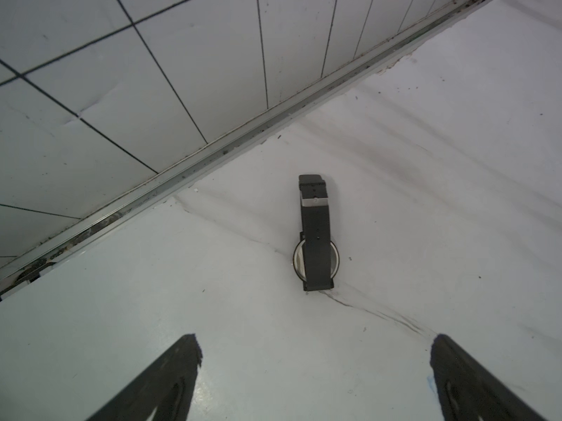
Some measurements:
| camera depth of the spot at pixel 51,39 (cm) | 14.8 |
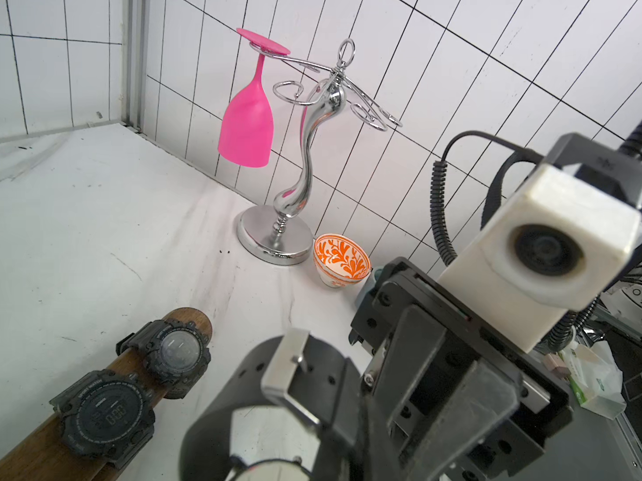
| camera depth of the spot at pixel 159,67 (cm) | 63.4 |
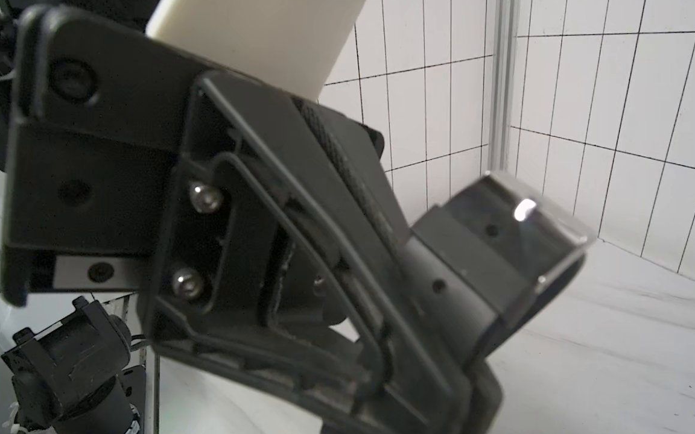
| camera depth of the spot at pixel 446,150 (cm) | 81.0 |
